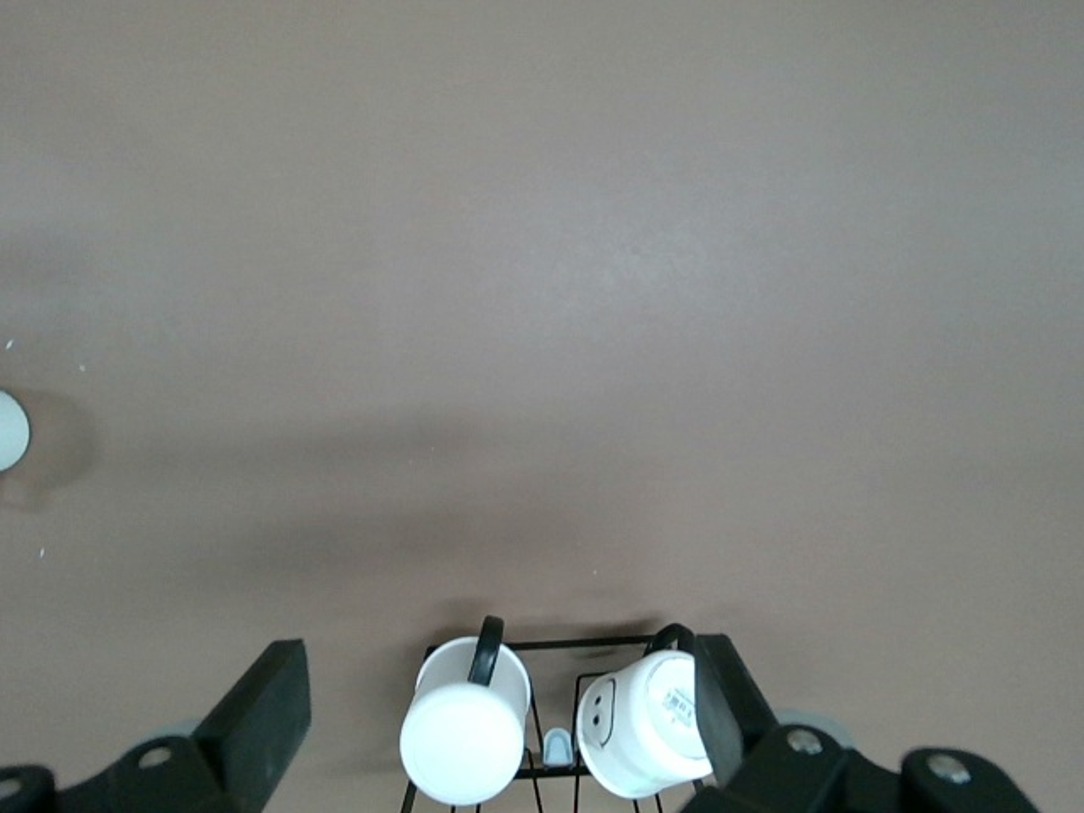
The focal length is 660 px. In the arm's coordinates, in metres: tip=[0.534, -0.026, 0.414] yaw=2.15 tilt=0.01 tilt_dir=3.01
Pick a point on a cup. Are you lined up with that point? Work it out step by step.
Cup: at (461, 737)
Going straight down, the gripper lands at: (525, 426)
Gap right in the picture ≈ -0.045 m
Gap up in the picture ≈ -0.194 m
Picture right, in the arm's axes = (cos(yaw), sin(yaw)) = (cos(2.15), sin(2.15)) = (-0.547, 0.837)
Picture up, in the arm's axes = (-sin(yaw), cos(yaw)) = (-0.837, -0.547)
Move = gap right * picture right + gap up * picture up = -0.045 * (-0.547, 0.837) + (-0.194) * (-0.837, -0.547) = (0.187, 0.068) m
New position = tip + move = (0.534, -0.026) + (0.187, 0.068) = (0.721, 0.042) m
Distance to move = sqrt(0.187^2 + 0.068^2) = 0.199 m
Lined up (within 0.02 m)? 0.199 >= 0.02, so no
